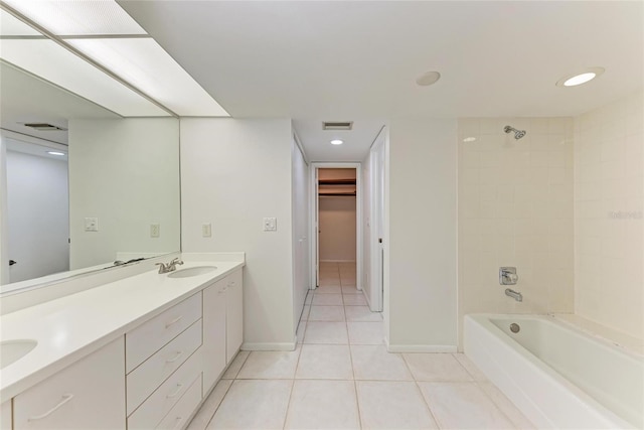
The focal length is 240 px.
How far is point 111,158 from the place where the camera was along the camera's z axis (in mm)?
1604

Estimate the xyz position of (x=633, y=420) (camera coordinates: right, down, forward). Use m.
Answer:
(1.88, 1.24, 1.43)

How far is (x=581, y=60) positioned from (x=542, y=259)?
61.6 inches

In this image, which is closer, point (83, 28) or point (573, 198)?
point (83, 28)

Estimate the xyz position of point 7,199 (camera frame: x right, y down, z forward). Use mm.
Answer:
(-1417, -68, 1066)

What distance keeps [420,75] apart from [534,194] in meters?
1.59

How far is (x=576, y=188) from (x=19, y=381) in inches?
135

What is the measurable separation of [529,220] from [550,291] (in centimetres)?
66

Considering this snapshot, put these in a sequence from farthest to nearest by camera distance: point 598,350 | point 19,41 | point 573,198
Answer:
point 573,198, point 598,350, point 19,41

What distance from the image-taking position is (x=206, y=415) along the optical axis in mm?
1474

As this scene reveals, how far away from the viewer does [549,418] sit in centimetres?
132

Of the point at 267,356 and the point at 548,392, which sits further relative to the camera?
the point at 267,356

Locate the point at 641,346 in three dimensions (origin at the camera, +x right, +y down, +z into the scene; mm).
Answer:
(2165, 893, 1604)

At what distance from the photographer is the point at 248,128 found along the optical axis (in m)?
2.15

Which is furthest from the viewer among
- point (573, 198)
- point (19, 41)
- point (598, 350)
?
point (573, 198)

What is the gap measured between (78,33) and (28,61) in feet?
0.90

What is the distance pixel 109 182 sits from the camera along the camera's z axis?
1.58 m

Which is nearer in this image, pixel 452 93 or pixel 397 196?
pixel 452 93

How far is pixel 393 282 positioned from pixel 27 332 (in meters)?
2.19

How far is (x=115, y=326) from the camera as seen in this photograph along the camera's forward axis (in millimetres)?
919

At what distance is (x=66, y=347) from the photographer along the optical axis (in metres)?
0.77

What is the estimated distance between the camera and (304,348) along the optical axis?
2182 millimetres

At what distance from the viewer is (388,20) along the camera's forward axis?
1059mm
